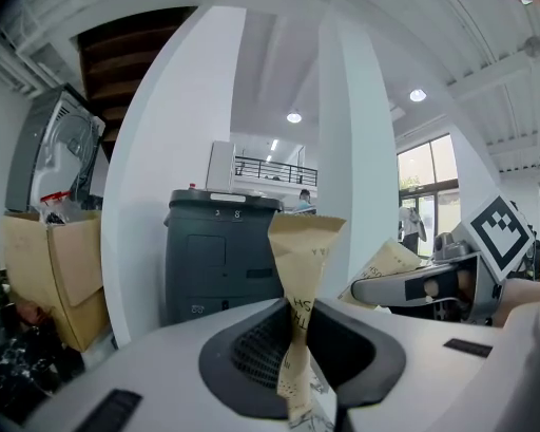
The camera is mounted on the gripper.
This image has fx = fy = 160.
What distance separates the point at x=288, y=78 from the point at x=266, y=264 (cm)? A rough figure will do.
513cm
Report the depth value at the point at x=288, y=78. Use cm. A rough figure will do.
370cm
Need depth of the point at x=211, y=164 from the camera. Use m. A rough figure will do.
1.86m
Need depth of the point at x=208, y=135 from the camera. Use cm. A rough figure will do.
163cm
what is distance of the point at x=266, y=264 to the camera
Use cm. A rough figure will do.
68cm
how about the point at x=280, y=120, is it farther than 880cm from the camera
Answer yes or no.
no
